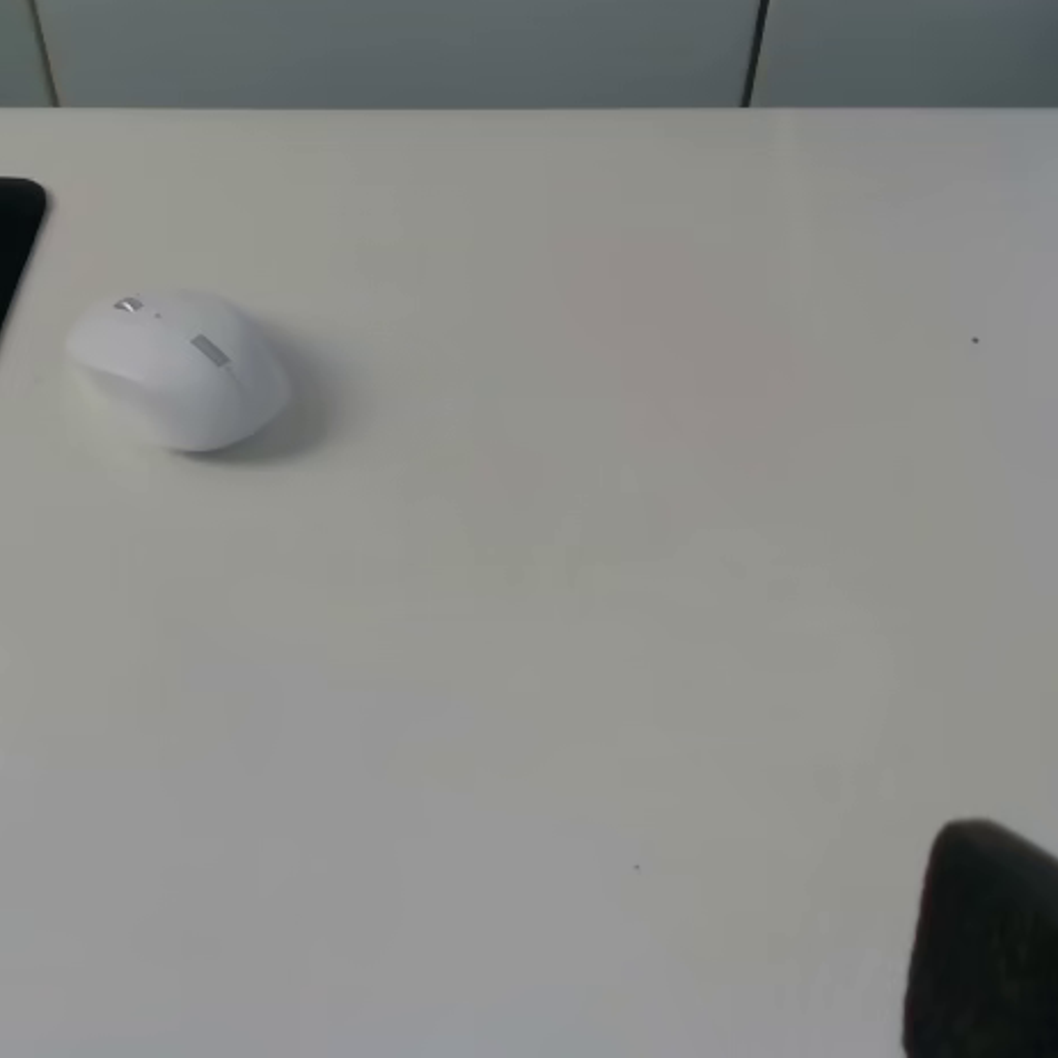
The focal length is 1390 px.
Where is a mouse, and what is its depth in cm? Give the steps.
Pixel: (179, 367)
Edges: (127, 420), (239, 309)
Apparent size = √((239 - 127)² + (420 - 309)²) = 158 px
True size ≈ 6.0 cm
Depth = focal length · true size / apparent size = 1390 · 6.0 / 158 = 52.8 cm
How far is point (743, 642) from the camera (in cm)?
45.3
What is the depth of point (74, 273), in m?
0.577
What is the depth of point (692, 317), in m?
0.553
